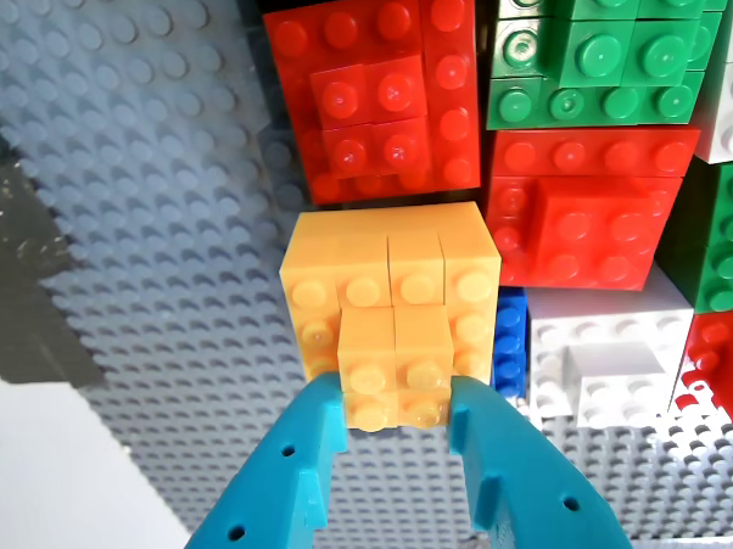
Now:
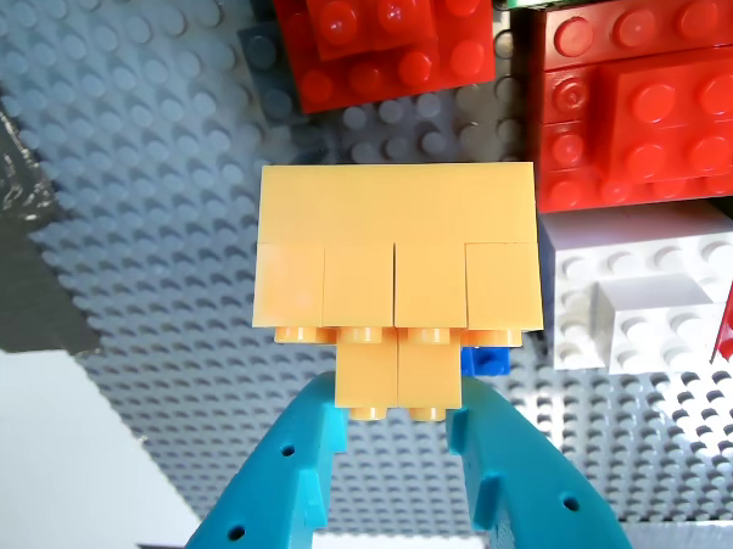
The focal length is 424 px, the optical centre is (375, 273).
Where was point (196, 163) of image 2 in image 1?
[206, 224]
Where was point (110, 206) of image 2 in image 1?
[121, 258]
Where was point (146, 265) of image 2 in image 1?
[153, 310]
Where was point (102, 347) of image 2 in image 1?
[106, 381]
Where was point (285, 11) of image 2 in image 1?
[300, 124]
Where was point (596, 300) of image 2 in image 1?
[566, 360]
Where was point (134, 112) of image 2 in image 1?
[150, 179]
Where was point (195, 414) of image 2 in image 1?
[193, 442]
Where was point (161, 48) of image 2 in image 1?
[178, 126]
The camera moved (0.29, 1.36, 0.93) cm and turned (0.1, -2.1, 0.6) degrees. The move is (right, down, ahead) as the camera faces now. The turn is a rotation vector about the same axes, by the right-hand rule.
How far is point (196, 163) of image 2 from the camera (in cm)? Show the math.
Match in image 1: (206, 224)
Lens distortion: small
Corrected for the turn = (206, 224) rotated by (-0.1, 2.1, -0.6) degrees = (223, 227)
Parallax in y = 227 - 163 = 64 px
Pixels from centre = 227 - 273 = -46 px
Depth = (focal length · move down - pixels from centre · move ahead) / parallax = (424 · 1.36 - (-46) · 0.93) / 64 = (576.64 - (-42.78)) / 64 = 619.42 / 64 = 9.7 cm
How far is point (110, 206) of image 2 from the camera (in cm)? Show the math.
Match in image 1: (121, 258)
Lens distortion: small
Corrected for the turn = (121, 258) rotated by (-0.1, 2.1, -0.6) degrees = (142, 262)
Parallax in y = 262 - 206 = 56 px
Pixels from centre = 262 - 273 = -11 px
Depth = (focal length · move down - pixels from centre · move ahead) / parallax = (424 · 1.36 - (-11) · 0.93) / 56 = (576.64 - (-10.23)) / 56 = 586.87 / 56 = 10.5 cm
